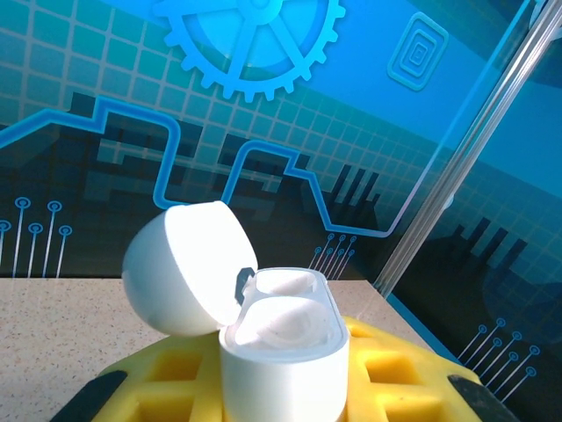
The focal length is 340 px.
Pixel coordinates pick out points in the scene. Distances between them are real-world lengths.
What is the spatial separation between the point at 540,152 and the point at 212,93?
0.677m

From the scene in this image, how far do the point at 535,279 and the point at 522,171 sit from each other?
22.6 centimetres

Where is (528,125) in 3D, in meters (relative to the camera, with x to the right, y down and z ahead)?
(0.535, -0.184, 0.731)

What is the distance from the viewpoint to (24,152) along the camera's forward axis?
437 mm

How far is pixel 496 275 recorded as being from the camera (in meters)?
0.747

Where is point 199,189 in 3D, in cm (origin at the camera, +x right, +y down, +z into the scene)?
(-13.7, -3.6, 57.9)

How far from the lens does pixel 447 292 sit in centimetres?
83.2

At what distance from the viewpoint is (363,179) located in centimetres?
74.2

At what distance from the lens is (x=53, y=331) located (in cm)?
45.1

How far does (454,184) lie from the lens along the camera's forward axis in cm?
83.4

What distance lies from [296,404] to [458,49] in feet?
2.606

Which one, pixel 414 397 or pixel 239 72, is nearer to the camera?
pixel 414 397

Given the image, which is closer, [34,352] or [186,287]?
[186,287]

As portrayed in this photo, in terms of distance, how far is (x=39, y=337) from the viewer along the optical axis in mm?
437

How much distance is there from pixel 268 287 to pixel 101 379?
0.132 feet

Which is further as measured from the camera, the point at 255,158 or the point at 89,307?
the point at 255,158

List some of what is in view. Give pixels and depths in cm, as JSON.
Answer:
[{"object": "white charging case", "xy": [282, 352], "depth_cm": 5.1}]

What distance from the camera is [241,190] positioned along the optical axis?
0.616 m
